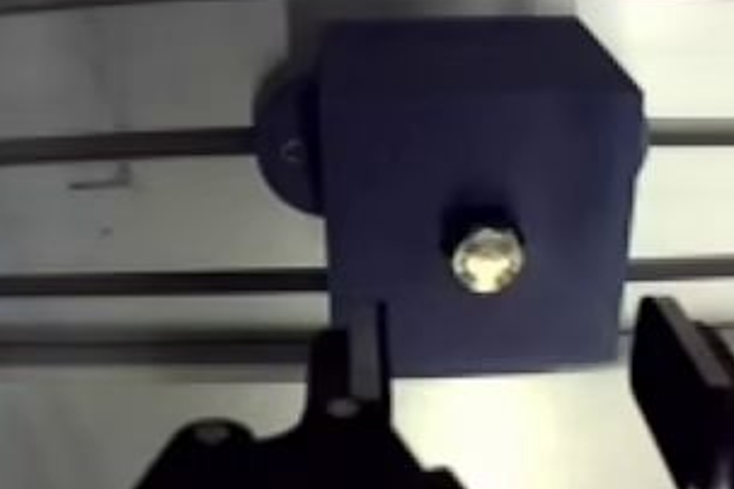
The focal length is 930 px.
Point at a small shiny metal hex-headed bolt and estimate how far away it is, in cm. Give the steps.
Location: (490, 257)
Edge pixels: (464, 283), (515, 232)
Size in pixels = √((515 - 464)² + (283 - 232)²) = 72 px
Actual size ≈ 1.7 cm
Depth = focal length · actual size / size in pixels = 930 · 1.7 / 72 = 22.0 cm
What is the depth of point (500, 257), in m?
0.212
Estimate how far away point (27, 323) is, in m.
0.318
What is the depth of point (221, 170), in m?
0.288
